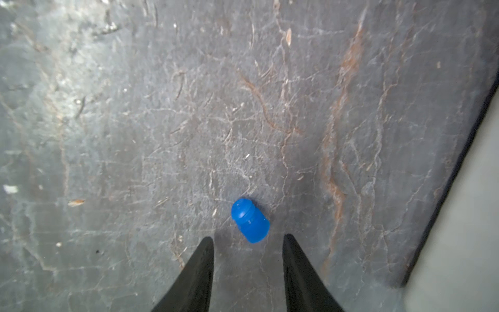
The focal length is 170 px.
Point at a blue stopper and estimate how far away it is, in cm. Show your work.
Location: (253, 224)
Endpoints: (235, 202), (263, 237)
Apparent span = √((263 - 235)² + (237 - 202)²) = 45 px
Real span ≈ 2.5 cm
Depth = focal length · real span / apparent span = 170 · 2.5 / 45 = 9.4 cm
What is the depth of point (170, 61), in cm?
8.0
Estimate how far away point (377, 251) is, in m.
0.15
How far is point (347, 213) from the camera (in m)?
0.13
